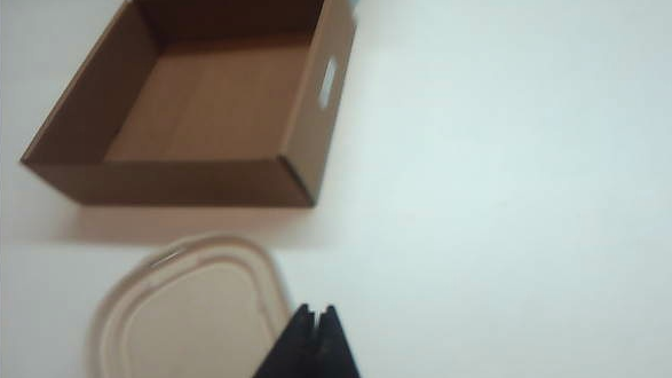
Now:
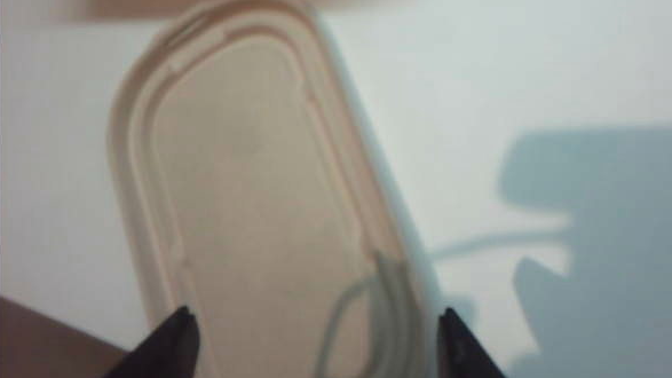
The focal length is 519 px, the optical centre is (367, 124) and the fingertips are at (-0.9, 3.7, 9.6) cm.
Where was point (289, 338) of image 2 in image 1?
out of view
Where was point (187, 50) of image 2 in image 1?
[165, 271]
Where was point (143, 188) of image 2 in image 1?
out of view
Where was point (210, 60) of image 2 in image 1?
[183, 278]
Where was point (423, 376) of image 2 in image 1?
out of view
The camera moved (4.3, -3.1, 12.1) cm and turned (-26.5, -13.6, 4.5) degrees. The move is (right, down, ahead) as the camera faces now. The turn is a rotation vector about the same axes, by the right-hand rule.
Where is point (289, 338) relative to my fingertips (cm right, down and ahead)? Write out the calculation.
In image 1: out of view, so can't triangulate
Estimated depth: about 19.7 cm
Right of the camera = (x - centre x) * depth / focal length = (289 - 367) * 19.7 / 519 = -3.0 cm
Down from the camera = (y - centre y) * depth / focal length = (338 - 124) * 19.7 / 519 = 8.1 cm
Offset = (right, down, depth) - fingertips = (-3.0, 8.1, 19.7) - (-0.9, 3.7, 9.6) = (-2.1, 4.4, 10.1) cm
Between the fingers? no
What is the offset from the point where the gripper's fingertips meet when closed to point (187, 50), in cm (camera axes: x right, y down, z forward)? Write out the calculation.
In image 1: (165, 271)
Lens distortion: small
Without the rotation = (165, 271) rotated by (26.5, 13.6, -4.5) degrees = (304, 33)
Parallax in x = 304 - 187 = 117 px
Pixels from centre = 304 - 367 = -63 px
Depth = (focal length * move right - pixels from centre * move ahead) / parallax = (519 * 4.3 - (-63) * 12.1) / 117 = (2231.7 - (-762.3)) / 117 = 2994 / 117 = 25.6 cm
Right of the camera = (x - centre x) * depth / focal length = (187 - 367) * 25.6 / 519 = -8.9 cm
Down from the camera = (y - centre y) * depth / focal length = (50 - 124) * 25.6 / 519 = -3.7 cm
Offset = (right, down, depth) - fingertips = (-8.9, -3.7, 25.6) - (-0.9, 3.7, 9.6) = (-8.0, -7.4, 16.0) cm
Between the fingers? no
